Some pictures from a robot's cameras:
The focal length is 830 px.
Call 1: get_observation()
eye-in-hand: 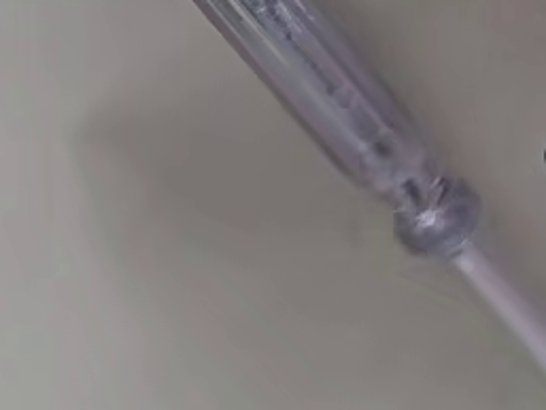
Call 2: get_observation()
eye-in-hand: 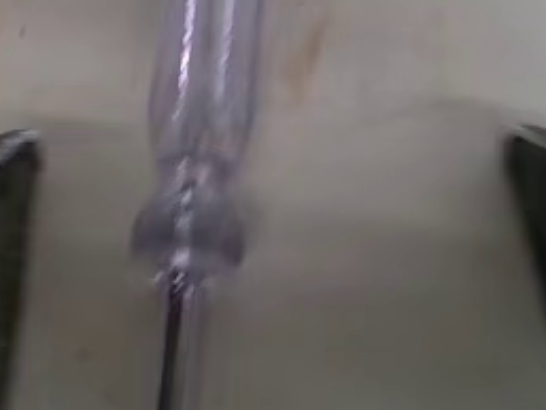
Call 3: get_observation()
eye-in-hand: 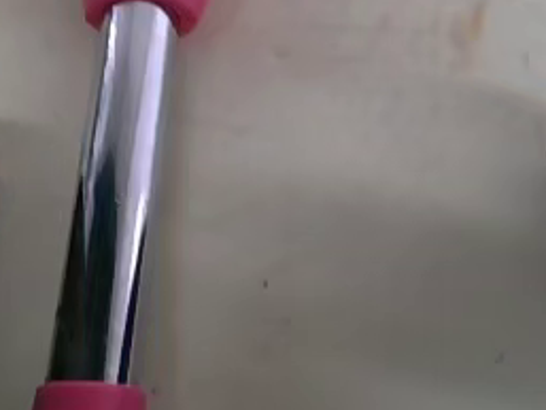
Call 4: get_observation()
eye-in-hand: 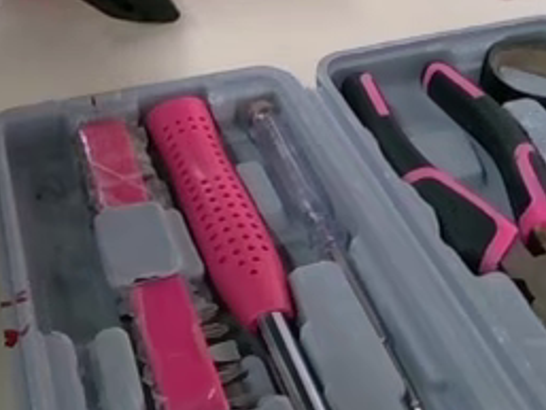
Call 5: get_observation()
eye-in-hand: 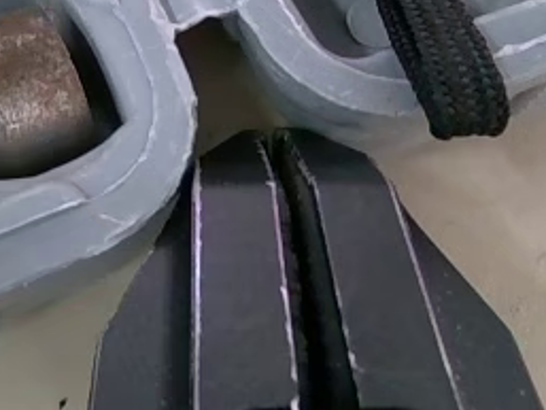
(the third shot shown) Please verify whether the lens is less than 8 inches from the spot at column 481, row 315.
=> Yep.
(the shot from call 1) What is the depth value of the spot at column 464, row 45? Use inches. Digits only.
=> 4.7
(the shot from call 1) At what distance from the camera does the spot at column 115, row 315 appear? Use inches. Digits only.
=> 4.7
